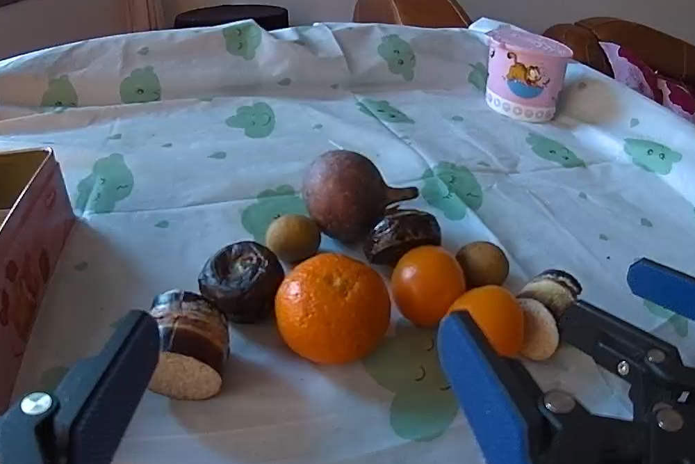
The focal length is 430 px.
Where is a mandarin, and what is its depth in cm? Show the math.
Pixel: (331, 303)
Edges: (279, 287), (385, 332)
Span in pixels = √((385 - 279)² + (332 - 287)²) = 115 px
True span ≈ 4.4 cm
Distance = focal length × true span / span in pixels = 430 × 4.4 / 115 = 16.5 cm
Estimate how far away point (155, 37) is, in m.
0.43
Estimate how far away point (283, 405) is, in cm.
14.6
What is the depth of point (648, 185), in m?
0.28
